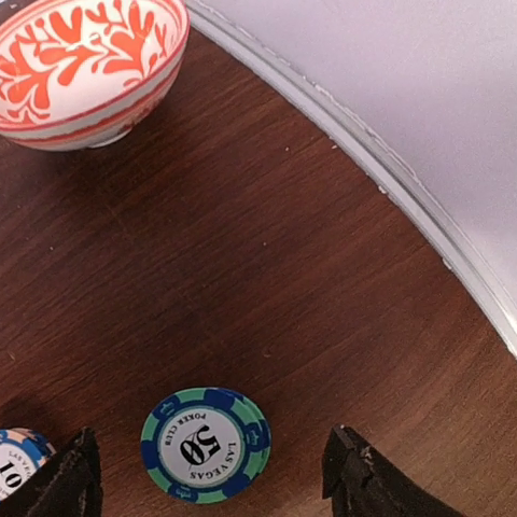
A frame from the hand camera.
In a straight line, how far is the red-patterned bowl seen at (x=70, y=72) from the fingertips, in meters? Approx. 0.208 meters
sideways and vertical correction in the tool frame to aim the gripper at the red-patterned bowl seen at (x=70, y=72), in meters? Left by 0.085 meters, up by 0.111 meters
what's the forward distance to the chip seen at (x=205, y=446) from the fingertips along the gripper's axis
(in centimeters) Approx. 1.1 centimeters
